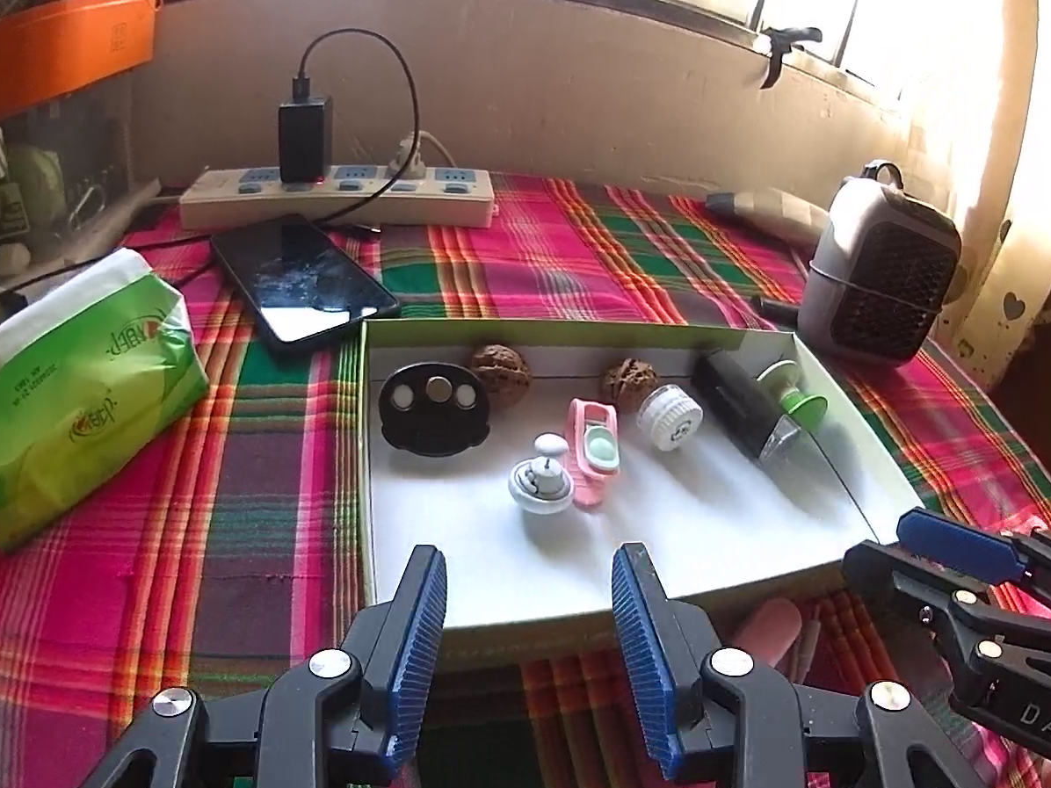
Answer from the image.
Operator: Which direction, left or right in the image, do you nudge the green spool to move it farther from the pink clip?
Robot: right
Operator: If the green tissue pack were in the middle of the frame, which direction, right or left, would the camera turn to put the pink clip there instead?
Robot: right
Operator: Suppose the photo is turned upside down. Does the power strip end up nearer the top than the pink clip?
Robot: no
Operator: In a horizontally mirrored copy of this shot, the white cap near (670, 421) sits on which side of the black disc, left or right?
Robot: left
Operator: Along the camera's left-right direction, which way would the green spool have to move to get farther from the green tissue pack: left or right?
Robot: right
Operator: Working rightmost-first in the camera view, which should be grasped before the other, the black bar or the black disc?
Robot: the black bar
